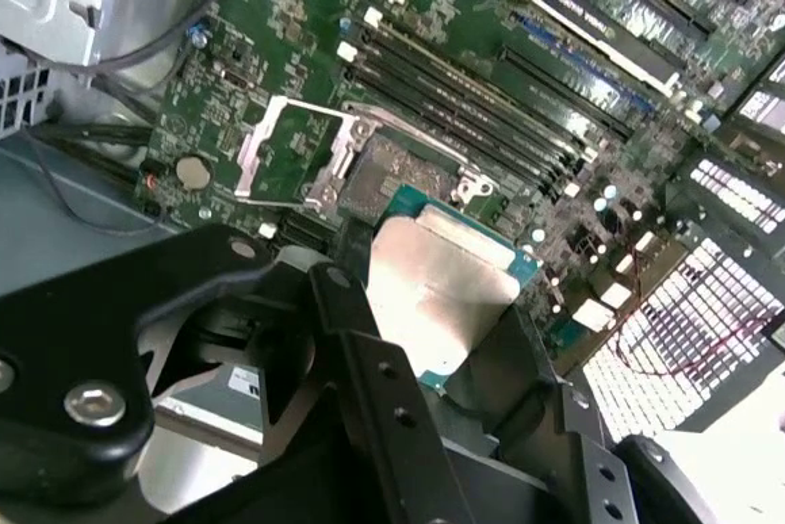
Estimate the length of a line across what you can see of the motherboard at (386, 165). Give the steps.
Actual size ≈ 32.8 cm
Edges: (142, 165), (757, 165)
Apparent size = 757 − 142 = 615 px
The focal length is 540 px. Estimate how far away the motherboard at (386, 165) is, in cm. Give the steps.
Distance = focal length × actual size ÷ apparent size = 540 × 32.8 ÷ 615 = 28.8 cm
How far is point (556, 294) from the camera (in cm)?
37.1
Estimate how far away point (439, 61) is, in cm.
29.0
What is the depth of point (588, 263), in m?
0.357
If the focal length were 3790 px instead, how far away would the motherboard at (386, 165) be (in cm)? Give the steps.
Distance = focal length × actual size ÷ apparent size = 3790 × 32.8 ÷ 615 = 202.1 cm
